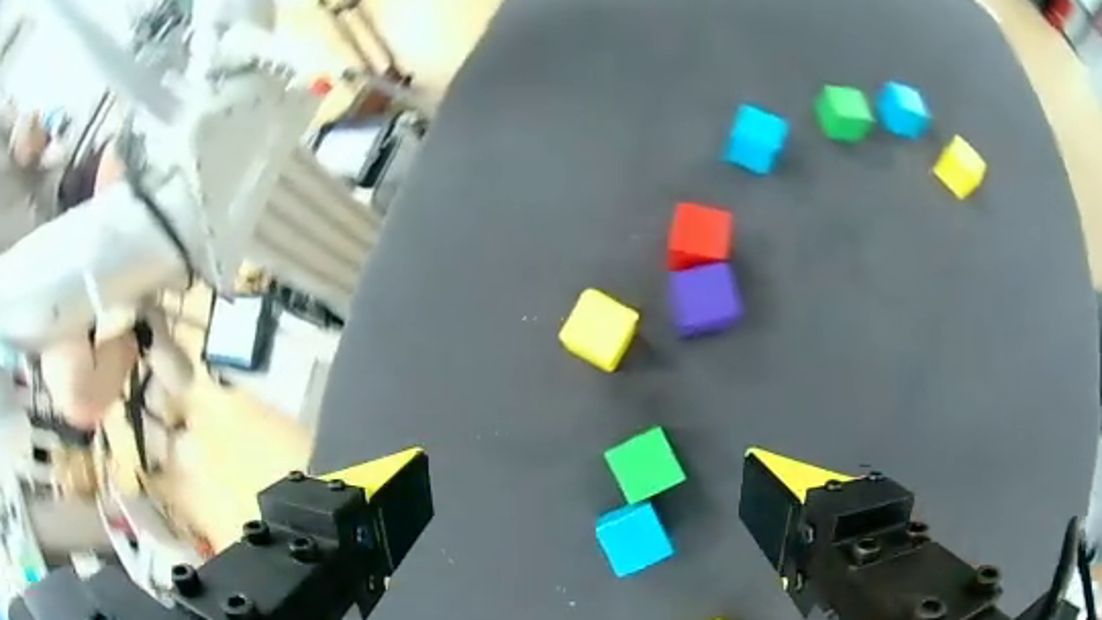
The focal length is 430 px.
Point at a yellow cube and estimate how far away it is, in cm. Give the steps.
Pixel: (598, 329)
Endpoints: (583, 357), (616, 301)
Span in pixels = √((616 - 583)² + (357 - 301)²) = 65 px
Physical span ≈ 3.3 cm
Distance from the camera = focal length × physical span / span in pixels = 430 × 3.3 / 65 = 21.8 cm
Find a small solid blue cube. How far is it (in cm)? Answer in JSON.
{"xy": [635, 543], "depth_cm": 18.6}
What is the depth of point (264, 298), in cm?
72.6
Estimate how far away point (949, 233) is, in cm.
25.0
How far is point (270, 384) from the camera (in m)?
0.696
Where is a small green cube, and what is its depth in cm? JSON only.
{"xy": [643, 463], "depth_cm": 19.8}
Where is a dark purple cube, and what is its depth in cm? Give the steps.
Pixel: (703, 290)
Endpoints: (671, 306), (737, 293)
Span in pixels = √((737 - 671)² + (306 - 293)²) = 67 px
Physical span ≈ 3.6 cm
Distance from the camera = focal length × physical span / span in pixels = 430 × 3.6 / 67 = 23.1 cm
